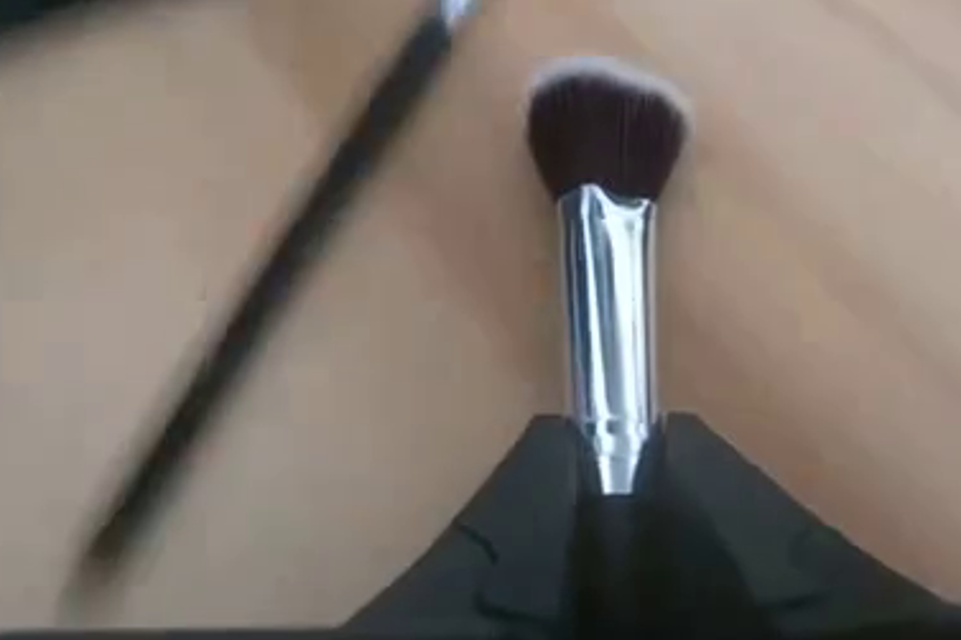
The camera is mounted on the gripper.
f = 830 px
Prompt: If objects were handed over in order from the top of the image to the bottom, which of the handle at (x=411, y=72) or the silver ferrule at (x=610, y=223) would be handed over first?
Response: the handle

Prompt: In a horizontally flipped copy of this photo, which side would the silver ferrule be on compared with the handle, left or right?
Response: left

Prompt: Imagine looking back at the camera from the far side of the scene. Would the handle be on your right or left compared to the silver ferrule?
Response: right

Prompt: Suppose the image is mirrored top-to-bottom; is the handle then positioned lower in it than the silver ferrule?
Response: yes

